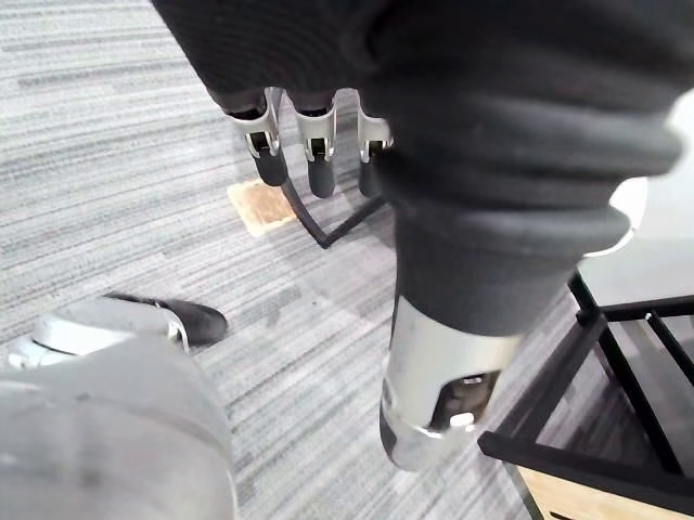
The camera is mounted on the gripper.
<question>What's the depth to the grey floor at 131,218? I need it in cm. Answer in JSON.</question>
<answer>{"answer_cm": 59.3}</answer>
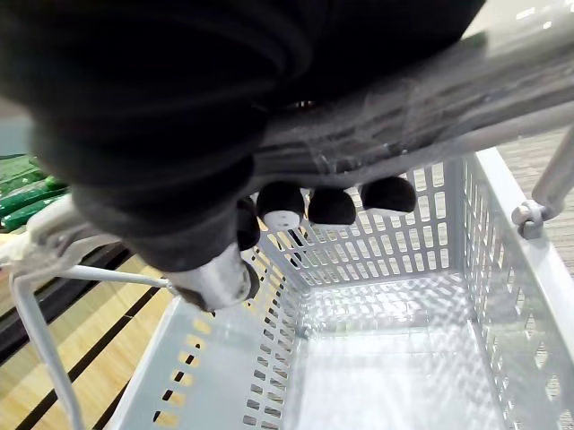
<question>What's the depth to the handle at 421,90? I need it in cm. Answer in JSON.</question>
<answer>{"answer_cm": 6.3}</answer>
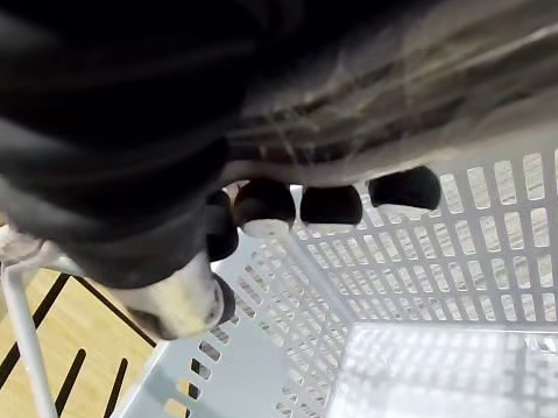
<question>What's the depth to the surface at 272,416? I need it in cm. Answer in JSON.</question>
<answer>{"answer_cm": 26.7}</answer>
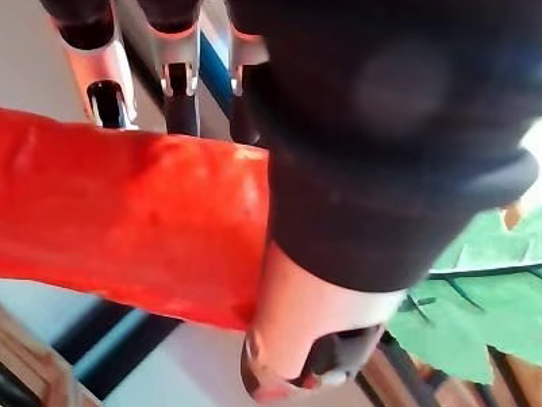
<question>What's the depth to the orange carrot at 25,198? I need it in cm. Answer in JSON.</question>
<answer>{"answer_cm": 10.8}</answer>
